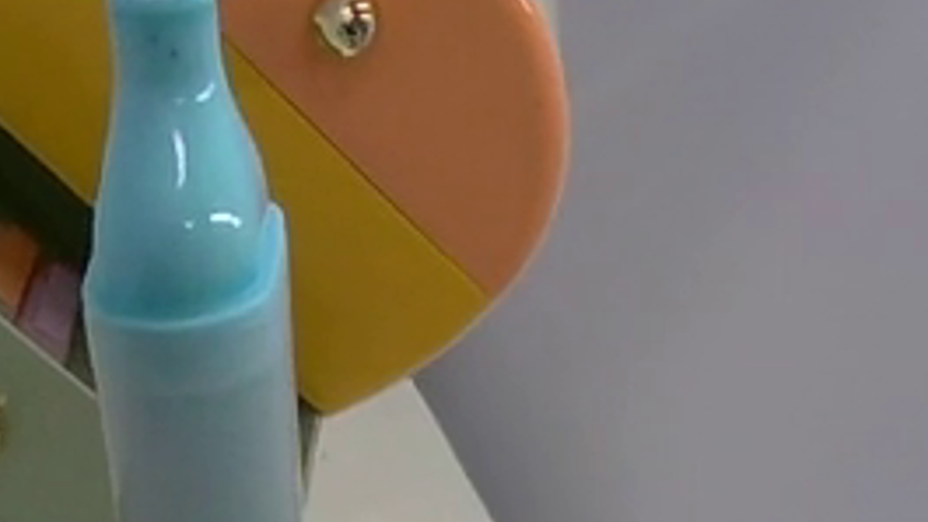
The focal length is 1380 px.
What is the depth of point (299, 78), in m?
0.437
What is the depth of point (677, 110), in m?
0.756
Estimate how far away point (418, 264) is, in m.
0.473
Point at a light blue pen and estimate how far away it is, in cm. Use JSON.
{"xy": [183, 292], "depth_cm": 9.4}
